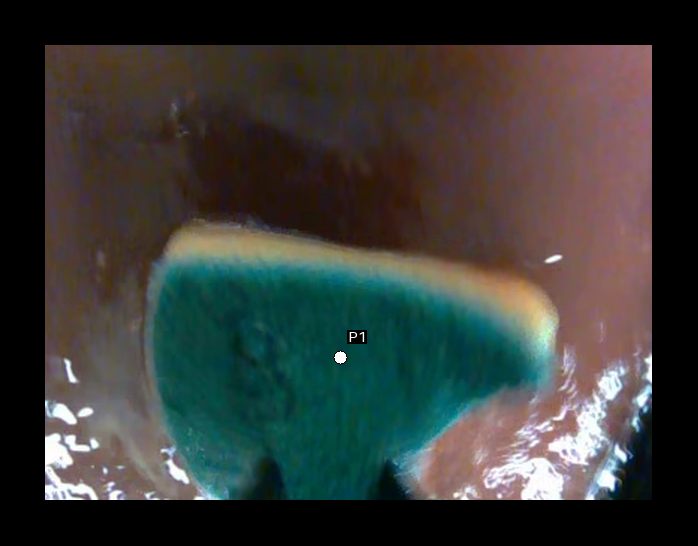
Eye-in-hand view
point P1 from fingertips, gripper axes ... right by 0 cm, then up by 3 cm, then back by 0 cm
